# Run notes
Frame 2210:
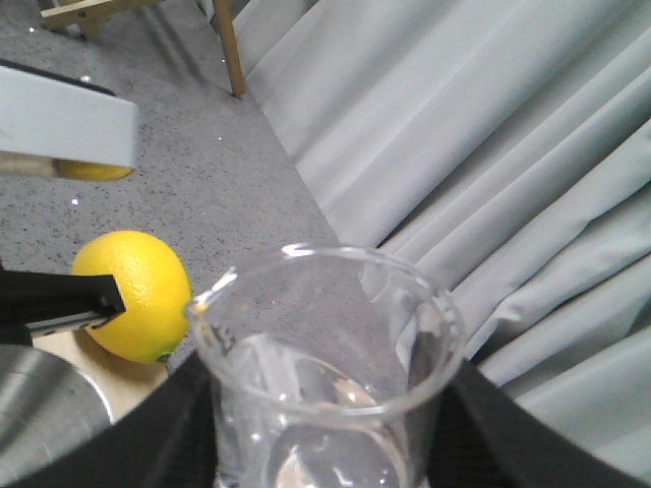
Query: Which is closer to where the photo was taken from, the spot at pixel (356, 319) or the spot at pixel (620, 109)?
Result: The spot at pixel (356, 319).
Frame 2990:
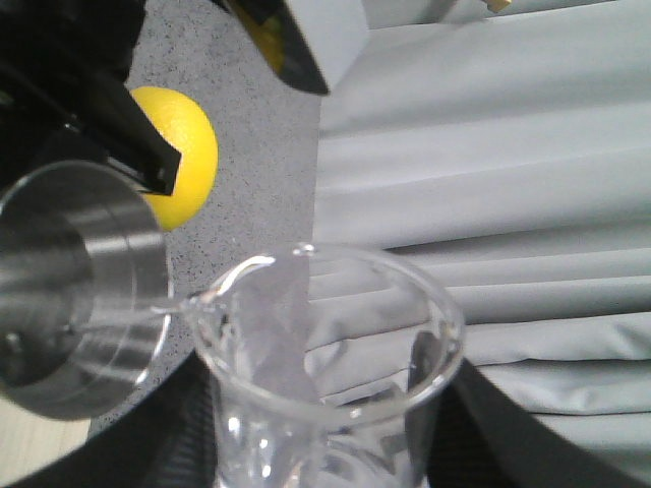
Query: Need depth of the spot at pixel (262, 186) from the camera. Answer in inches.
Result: 21.4 inches.
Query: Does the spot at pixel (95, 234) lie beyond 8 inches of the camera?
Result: No.
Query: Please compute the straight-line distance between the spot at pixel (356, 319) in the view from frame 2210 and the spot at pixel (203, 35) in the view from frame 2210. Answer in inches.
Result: 32.4 inches.
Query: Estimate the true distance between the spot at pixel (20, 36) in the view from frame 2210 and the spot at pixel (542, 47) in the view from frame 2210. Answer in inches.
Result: 21.0 inches.
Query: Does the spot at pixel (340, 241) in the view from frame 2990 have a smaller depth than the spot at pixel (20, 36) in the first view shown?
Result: No.
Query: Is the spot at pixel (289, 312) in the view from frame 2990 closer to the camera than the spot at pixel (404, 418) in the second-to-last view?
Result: No.
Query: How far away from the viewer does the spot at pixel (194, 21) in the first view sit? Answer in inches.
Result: 33.3 inches.
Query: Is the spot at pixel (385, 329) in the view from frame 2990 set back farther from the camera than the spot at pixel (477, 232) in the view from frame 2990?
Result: No.
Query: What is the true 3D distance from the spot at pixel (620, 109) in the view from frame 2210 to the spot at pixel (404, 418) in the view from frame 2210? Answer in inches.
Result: 19.5 inches.
